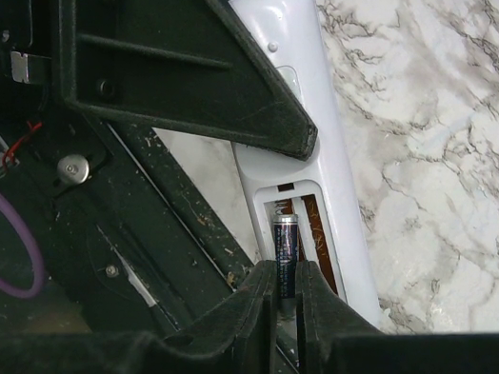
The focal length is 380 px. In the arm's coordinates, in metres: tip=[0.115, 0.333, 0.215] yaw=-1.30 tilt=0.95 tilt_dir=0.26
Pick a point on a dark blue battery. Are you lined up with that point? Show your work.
Dark blue battery: at (285, 223)
Spot straight below the gripper: (288, 269)
Offset right in the image: about 0.000 m
Offset up in the image: about 0.018 m
Image right, in the arm's axes = (cos(yaw), sin(yaw)) = (cos(-1.30), sin(-1.30)) = (0.267, -0.964)
Image up, in the arm's axes = (-sin(yaw), cos(yaw)) = (0.964, 0.267)
Move = offset right * image right + offset up * image up = 0.000 * (0.267, -0.964) + 0.018 * (0.964, 0.267) = (0.017, 0.005) m
New position = tip + move = (0.115, 0.333) + (0.017, 0.005) = (0.132, 0.338) m
Length of the move = sqrt(0.017^2 + 0.005^2) = 0.018 m
Lined up (within 0.02 m)? 0.018 < 0.02, so yes
